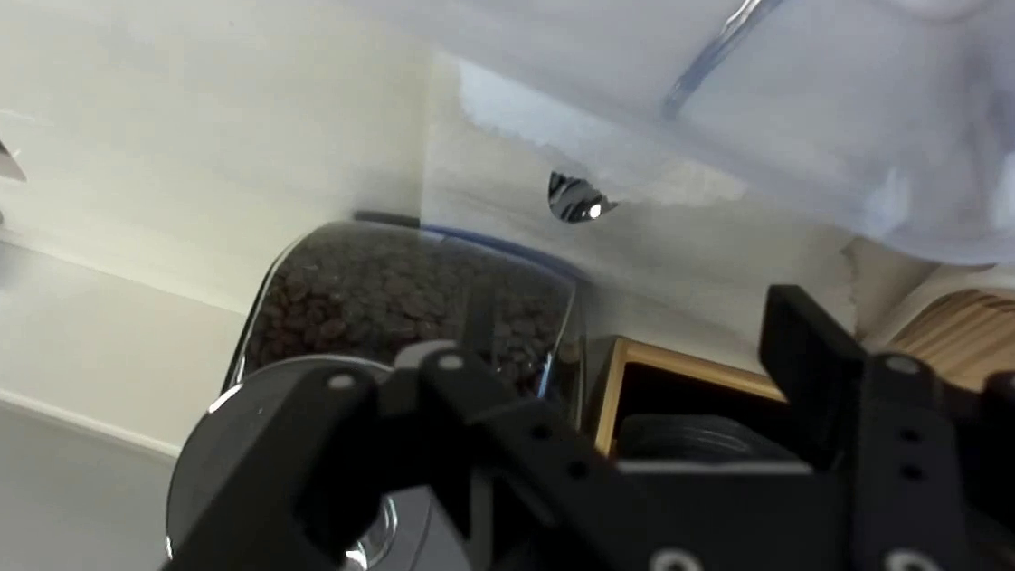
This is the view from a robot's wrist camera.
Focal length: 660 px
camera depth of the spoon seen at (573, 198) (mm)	281
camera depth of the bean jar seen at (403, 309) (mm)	274
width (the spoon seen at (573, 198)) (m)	0.019
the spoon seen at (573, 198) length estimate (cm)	2.7
